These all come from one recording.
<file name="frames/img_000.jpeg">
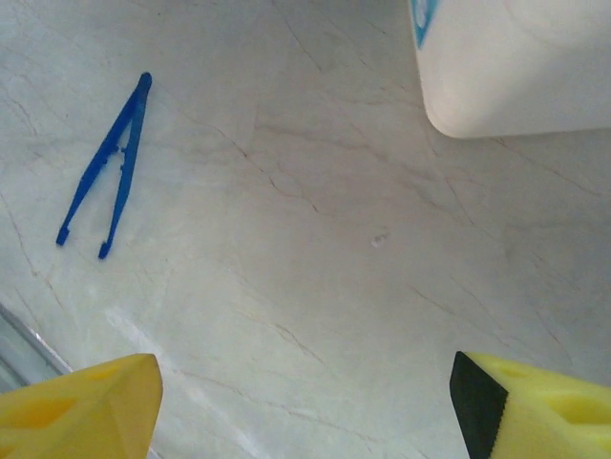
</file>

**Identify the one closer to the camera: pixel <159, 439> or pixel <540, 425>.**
pixel <540, 425>

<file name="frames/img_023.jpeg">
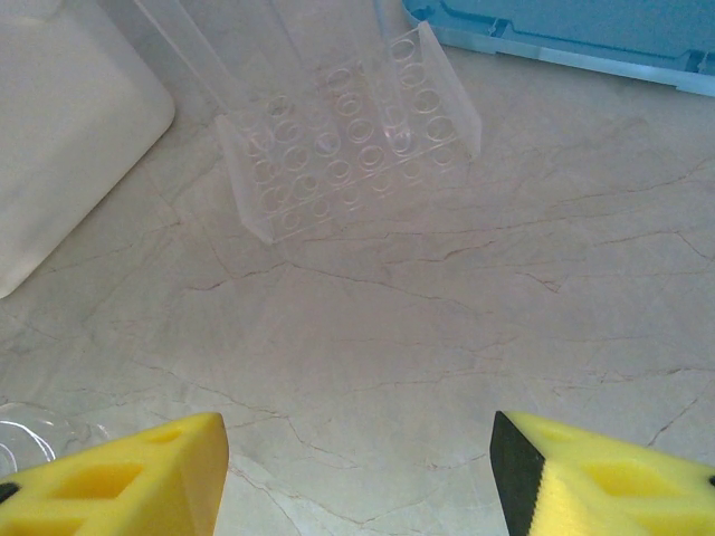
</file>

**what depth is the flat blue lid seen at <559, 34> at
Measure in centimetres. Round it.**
25

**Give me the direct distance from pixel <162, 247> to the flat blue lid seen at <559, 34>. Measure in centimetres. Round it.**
27

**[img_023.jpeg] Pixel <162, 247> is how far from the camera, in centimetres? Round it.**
28

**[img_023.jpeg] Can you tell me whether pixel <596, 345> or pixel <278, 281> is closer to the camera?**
pixel <596, 345>

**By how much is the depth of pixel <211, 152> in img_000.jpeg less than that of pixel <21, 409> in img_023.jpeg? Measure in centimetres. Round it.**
6

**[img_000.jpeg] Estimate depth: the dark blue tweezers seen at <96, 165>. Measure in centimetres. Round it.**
21

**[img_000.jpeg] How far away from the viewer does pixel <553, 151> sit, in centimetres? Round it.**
21

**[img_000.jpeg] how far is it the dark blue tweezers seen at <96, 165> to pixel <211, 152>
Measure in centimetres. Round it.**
7

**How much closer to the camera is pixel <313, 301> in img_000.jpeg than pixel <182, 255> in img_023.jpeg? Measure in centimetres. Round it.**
7

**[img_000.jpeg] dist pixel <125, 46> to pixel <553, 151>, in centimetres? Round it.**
26

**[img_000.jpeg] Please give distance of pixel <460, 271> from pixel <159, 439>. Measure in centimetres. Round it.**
18

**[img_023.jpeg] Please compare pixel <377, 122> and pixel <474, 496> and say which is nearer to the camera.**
pixel <474, 496>

